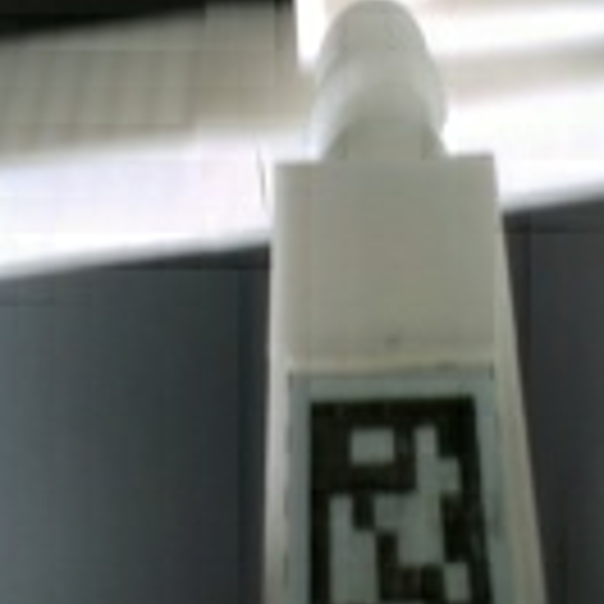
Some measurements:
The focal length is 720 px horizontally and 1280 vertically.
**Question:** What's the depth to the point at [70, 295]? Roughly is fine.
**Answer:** About 25cm.

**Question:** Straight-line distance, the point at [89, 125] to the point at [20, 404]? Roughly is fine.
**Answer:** Close to 11cm.

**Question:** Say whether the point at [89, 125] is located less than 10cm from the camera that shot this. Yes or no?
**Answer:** No.

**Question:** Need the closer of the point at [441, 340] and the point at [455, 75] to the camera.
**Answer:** The nearer one is the point at [441, 340].

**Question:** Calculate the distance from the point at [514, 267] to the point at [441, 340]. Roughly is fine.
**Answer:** Approximately 17cm.

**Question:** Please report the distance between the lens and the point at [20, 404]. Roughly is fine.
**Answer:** Roughly 27cm from the viewpoint.

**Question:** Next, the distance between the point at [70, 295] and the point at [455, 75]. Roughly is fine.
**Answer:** ~14cm

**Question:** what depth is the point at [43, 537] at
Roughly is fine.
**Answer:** Looks like 31cm.

